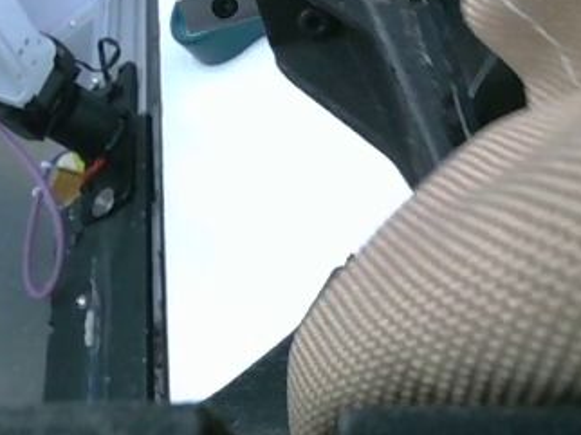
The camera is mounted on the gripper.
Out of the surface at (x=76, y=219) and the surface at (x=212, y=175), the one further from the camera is the surface at (x=76, y=219).
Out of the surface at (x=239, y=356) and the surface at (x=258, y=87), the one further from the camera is the surface at (x=258, y=87).
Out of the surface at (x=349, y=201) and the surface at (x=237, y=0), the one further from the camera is the surface at (x=349, y=201).
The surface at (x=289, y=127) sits 60 centimetres from the camera.
